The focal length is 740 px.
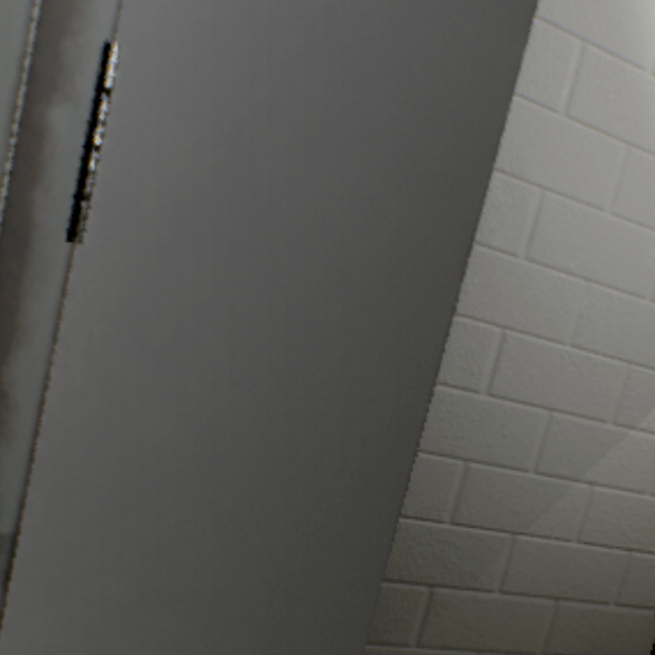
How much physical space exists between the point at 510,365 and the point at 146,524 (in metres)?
1.24

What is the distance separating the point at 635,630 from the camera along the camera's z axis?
2.01 metres

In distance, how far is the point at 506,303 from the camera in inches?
69.8

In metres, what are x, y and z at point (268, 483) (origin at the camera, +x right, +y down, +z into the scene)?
(-0.06, 0.16, 0.74)

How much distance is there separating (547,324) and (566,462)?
37cm

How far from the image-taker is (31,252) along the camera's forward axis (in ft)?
2.24

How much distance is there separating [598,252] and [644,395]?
0.42 m

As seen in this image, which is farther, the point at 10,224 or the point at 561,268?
the point at 561,268

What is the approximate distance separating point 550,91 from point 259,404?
51.8 inches

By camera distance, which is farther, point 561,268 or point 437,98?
point 561,268

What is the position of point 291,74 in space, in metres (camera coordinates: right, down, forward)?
(-0.03, -0.23, 0.73)

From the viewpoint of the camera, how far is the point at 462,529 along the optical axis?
5.88 feet

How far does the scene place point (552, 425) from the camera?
1.85m

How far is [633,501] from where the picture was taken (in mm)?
1958

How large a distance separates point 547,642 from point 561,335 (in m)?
0.85

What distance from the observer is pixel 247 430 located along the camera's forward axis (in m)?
0.74

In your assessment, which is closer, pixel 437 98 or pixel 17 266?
pixel 17 266

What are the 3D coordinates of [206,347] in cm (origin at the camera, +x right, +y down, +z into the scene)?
(-12, 2, 73)

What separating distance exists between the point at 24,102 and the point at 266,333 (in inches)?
11.2

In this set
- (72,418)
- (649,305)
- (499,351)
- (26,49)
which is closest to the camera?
(26,49)

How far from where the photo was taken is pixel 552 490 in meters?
1.87

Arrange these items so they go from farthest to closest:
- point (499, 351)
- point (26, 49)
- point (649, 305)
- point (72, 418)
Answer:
1. point (649, 305)
2. point (499, 351)
3. point (72, 418)
4. point (26, 49)

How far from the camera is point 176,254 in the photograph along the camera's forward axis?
2.37 ft
